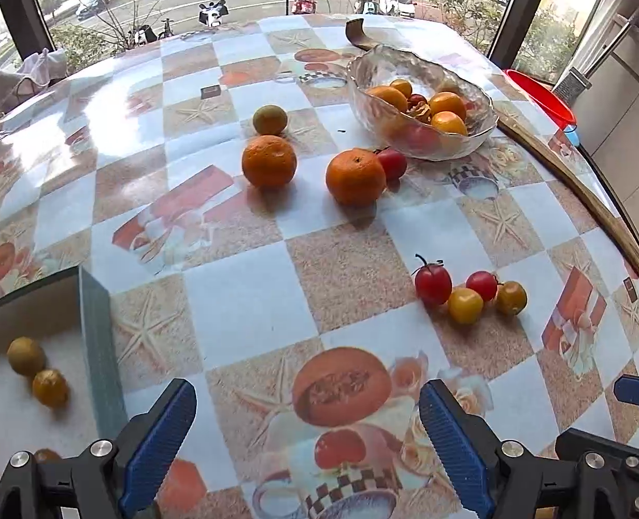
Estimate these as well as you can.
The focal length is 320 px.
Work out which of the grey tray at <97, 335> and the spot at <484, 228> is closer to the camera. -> the grey tray at <97, 335>
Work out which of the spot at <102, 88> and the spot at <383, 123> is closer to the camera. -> the spot at <383, 123>
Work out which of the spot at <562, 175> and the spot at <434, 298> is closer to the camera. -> the spot at <434, 298>
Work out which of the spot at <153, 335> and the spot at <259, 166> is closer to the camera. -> the spot at <153, 335>
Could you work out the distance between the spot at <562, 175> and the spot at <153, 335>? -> 38.9 centimeters
